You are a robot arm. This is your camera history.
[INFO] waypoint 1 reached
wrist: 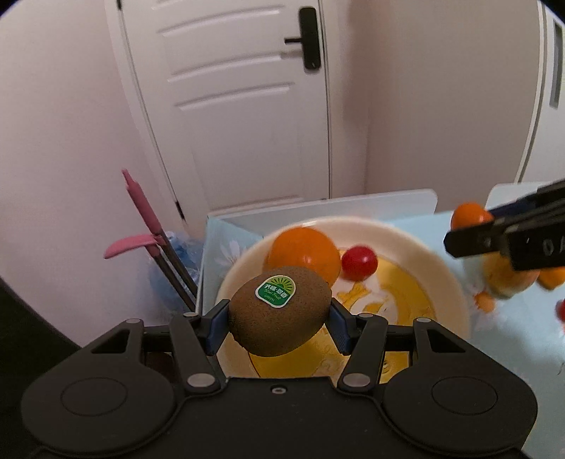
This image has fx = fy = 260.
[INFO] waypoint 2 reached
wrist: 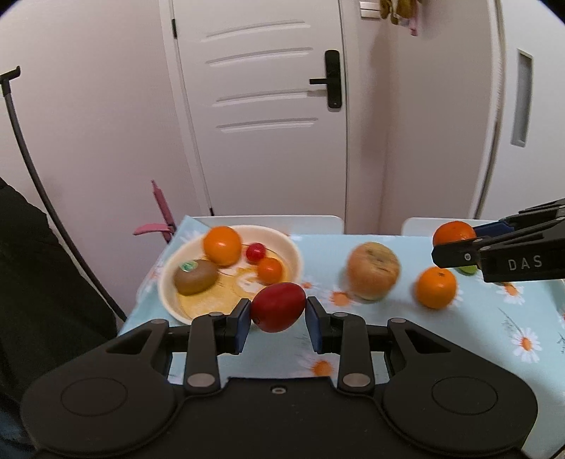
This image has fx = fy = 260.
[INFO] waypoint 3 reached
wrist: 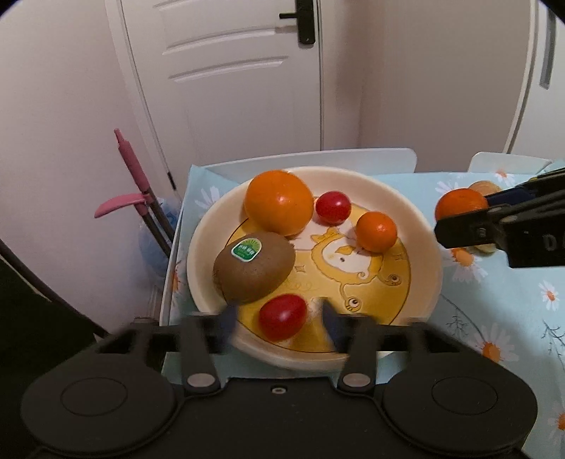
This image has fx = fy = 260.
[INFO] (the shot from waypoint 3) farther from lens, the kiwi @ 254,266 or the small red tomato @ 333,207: the small red tomato
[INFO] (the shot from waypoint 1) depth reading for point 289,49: 81.1 centimeters
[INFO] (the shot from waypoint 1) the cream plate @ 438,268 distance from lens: 20.0 centimeters
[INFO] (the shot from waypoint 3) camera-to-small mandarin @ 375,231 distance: 20.2 centimeters
